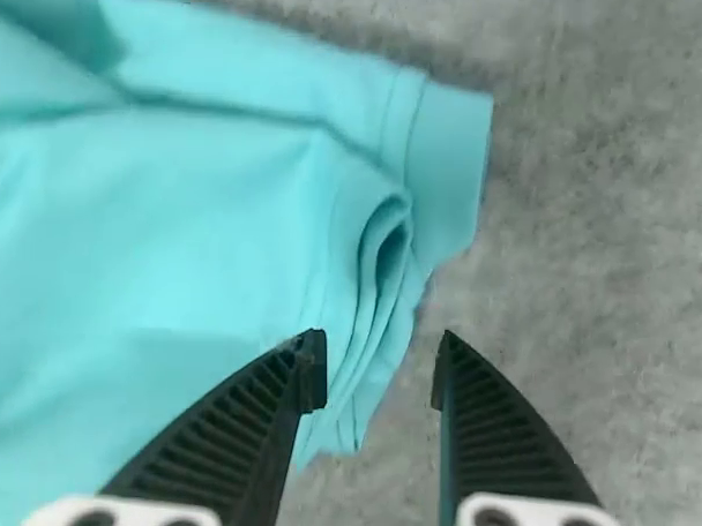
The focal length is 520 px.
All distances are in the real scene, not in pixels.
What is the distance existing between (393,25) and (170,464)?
0.141 m

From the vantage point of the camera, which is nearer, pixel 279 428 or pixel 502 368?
pixel 279 428

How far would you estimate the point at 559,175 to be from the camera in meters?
0.176

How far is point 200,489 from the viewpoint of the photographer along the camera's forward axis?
0.081 metres

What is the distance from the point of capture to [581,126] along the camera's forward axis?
0.172m

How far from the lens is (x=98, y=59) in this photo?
15.7 centimetres

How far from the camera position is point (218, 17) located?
160 mm

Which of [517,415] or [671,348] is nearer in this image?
[517,415]

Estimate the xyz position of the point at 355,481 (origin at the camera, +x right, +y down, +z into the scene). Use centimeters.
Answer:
(0.2, 8.5, 20.4)

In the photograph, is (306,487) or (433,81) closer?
(433,81)

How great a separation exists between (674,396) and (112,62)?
227 mm

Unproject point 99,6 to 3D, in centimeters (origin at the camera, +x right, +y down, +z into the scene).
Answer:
(-7.6, -7.7, 15.9)

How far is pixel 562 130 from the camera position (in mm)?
172

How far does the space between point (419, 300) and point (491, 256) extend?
30 millimetres

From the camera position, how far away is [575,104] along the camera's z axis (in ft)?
0.559

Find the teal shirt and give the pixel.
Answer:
(156, 215)

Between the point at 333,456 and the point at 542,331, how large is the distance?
0.302 ft

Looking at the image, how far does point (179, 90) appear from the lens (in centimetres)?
15.6
